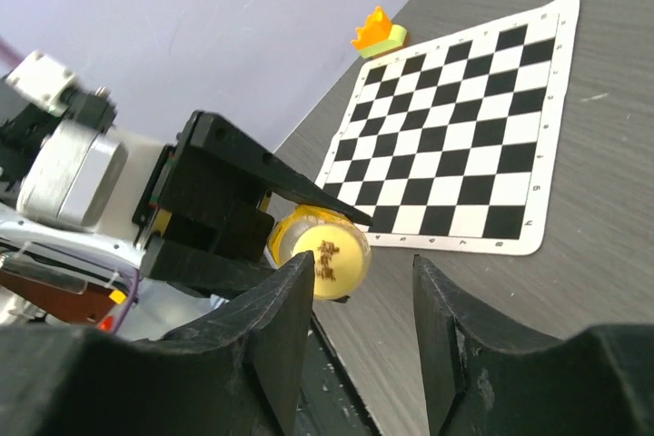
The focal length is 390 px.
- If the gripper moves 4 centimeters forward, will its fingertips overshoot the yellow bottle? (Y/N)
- Y
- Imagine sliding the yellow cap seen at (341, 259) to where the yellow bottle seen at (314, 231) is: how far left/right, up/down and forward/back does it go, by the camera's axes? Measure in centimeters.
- left 1.1 centimeters; up 1.1 centimeters; forward 0.1 centimeters
